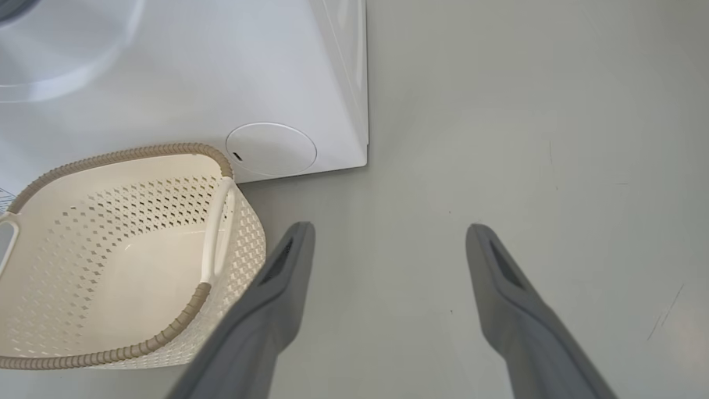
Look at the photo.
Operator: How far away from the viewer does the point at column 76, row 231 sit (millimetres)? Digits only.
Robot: 494
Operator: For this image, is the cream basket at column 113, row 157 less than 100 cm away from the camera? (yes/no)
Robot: Yes.
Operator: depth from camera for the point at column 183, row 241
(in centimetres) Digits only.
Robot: 53.4
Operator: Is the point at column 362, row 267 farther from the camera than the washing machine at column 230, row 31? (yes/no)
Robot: Yes.
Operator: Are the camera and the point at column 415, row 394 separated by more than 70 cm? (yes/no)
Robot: No.
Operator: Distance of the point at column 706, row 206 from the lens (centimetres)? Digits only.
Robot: 37.6
